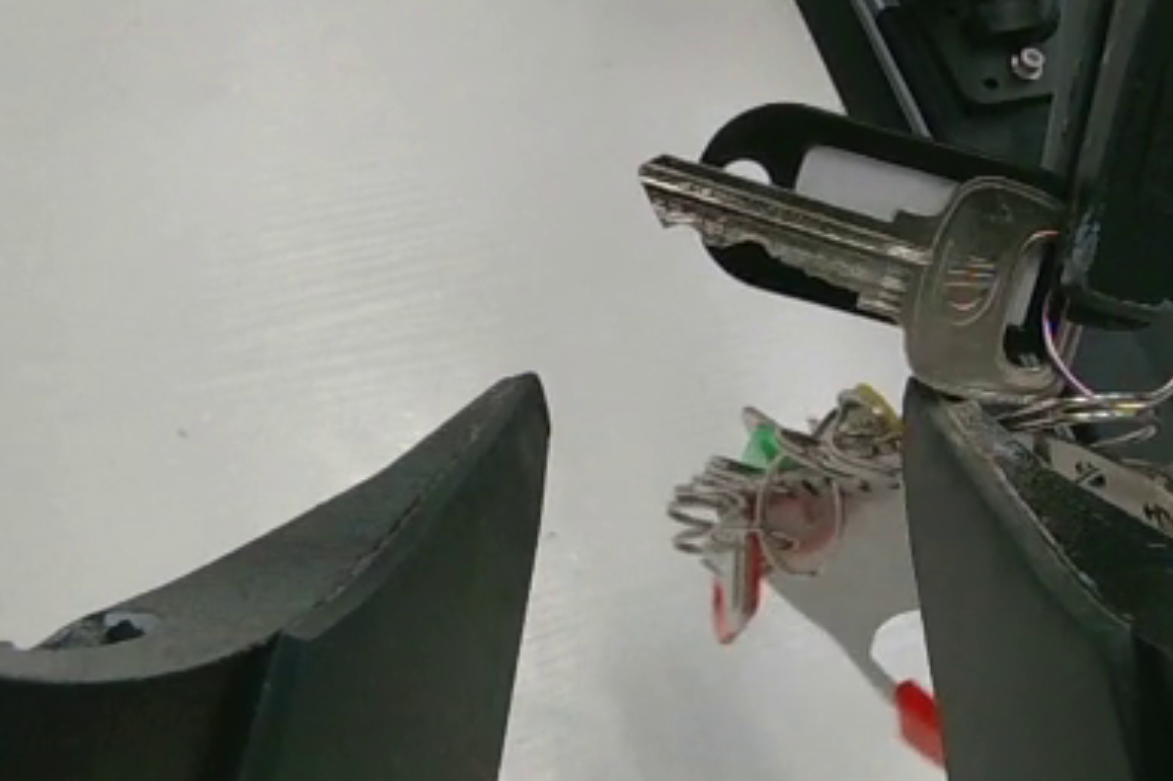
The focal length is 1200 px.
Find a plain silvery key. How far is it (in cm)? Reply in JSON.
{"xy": [952, 271], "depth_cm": 12.8}
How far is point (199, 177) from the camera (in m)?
0.405
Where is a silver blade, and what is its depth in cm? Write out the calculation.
Location: (852, 250)
Edge pixels: (655, 206), (920, 272)
Apparent span = sqrt((920 - 655)**2 + (272 - 206)**2) = 273 px
Physical span ~ 3.0 cm
Depth = focal length * physical span / apparent span = 1200 * 3.0 / 273 = 13.2 cm
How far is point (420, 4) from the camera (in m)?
0.467
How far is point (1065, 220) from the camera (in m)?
0.128
